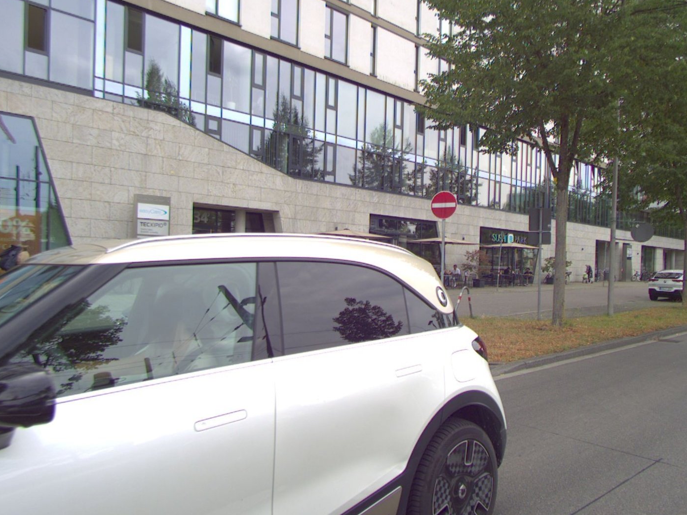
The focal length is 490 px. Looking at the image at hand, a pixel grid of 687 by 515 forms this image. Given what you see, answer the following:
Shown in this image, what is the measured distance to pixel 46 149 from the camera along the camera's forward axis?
15.9 m

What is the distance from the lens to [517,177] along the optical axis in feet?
113

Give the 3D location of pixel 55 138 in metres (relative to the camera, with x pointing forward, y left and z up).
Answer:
(16.03, 9.41, 3.75)

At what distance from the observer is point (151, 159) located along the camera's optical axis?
18.0m

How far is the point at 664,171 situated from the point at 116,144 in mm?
18446

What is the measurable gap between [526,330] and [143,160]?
14211 mm

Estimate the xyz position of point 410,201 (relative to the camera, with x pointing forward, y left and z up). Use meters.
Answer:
(27.09, -3.71, 2.97)

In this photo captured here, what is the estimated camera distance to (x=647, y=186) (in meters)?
17.0

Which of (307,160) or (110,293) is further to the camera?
(307,160)

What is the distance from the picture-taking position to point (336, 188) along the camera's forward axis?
23676 mm

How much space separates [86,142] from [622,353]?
16.7 m

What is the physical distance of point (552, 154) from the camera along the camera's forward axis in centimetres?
1146

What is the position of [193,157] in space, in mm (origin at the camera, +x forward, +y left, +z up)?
(19045, 5816, 3760)

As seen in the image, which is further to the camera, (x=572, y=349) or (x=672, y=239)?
(x=672, y=239)

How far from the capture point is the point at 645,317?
13481 millimetres

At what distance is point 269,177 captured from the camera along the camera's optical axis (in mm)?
21253

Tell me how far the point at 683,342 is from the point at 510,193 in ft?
88.0

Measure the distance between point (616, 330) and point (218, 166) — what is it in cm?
1514

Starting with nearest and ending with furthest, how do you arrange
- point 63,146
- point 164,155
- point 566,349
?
point 566,349
point 63,146
point 164,155

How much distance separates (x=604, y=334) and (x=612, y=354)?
1.50 m

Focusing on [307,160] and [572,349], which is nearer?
[572,349]

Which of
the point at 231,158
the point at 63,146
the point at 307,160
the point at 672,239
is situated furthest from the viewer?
the point at 672,239

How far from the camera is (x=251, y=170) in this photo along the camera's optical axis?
20.7m
